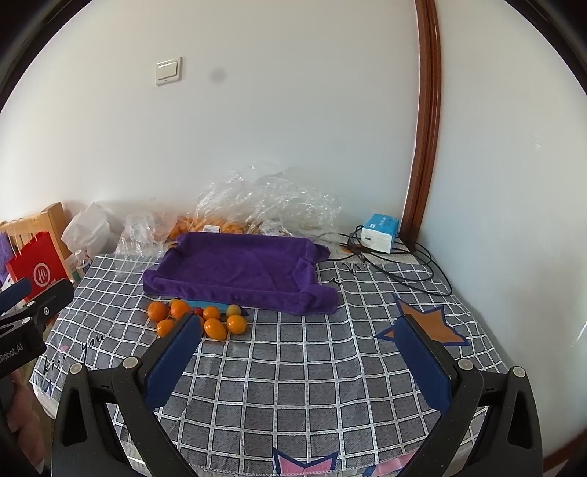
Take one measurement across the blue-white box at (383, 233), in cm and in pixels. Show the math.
True size: about 9.2 cm
Opposite edges: (363, 226), (395, 237)
Apparent size = sqrt((395 - 363)^2 + (237 - 226)^2) = 34 px
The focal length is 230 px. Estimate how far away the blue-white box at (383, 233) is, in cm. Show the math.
Distance from the camera = focal length * true size / apparent size = 230 * 9.2 / 34 = 62.2 cm
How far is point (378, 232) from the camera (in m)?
0.582
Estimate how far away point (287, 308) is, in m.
0.400
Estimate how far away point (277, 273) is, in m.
0.493
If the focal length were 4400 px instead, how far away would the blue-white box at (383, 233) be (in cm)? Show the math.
Distance from the camera = focal length * true size / apparent size = 4400 * 9.2 / 34 = 1190.6 cm
